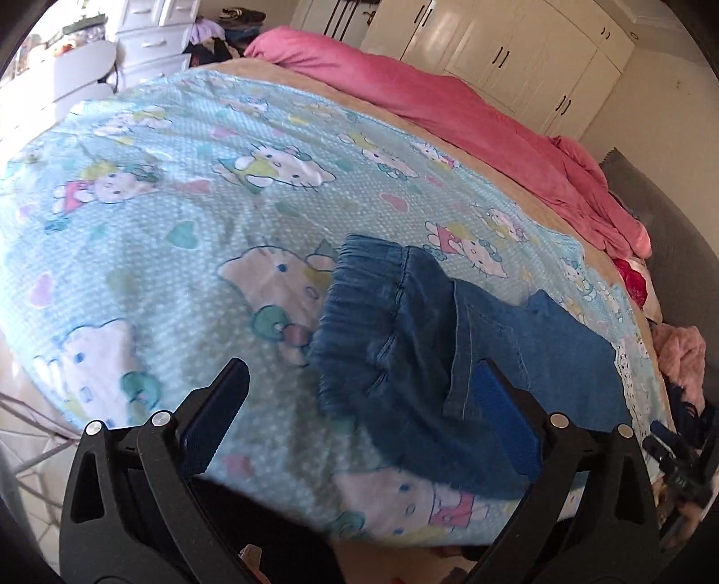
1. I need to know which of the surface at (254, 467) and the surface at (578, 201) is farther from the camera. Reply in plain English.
Looks like the surface at (578, 201).
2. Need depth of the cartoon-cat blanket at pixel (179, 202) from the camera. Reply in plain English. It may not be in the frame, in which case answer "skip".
The depth is 18.4 cm.
